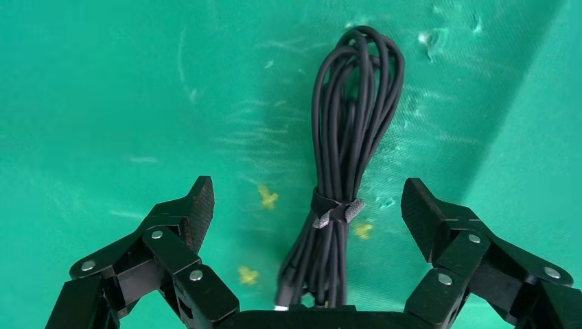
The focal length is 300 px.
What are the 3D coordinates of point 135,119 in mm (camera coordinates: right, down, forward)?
(-96, -30, 183)

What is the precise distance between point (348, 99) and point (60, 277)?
9.49 inches

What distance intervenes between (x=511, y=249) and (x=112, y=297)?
133 millimetres

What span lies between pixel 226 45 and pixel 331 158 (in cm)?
8.7

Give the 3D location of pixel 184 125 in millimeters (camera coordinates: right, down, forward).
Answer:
(-65, -26, 181)

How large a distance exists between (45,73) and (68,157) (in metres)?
0.05

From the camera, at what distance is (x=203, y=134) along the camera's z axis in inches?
7.15

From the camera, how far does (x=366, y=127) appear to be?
0.518 feet

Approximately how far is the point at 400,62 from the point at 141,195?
17.6cm

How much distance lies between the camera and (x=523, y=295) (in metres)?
0.09

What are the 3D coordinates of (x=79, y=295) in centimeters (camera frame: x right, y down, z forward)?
(-5.8, 3.5, 8.1)

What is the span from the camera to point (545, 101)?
16.1 cm

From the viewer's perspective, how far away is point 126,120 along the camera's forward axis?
18.3cm

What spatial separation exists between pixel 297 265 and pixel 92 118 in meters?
0.16

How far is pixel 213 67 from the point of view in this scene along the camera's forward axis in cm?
17.1

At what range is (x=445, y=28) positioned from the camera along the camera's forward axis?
0.513 ft

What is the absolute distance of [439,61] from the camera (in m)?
0.16

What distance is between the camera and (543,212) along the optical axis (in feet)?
0.58
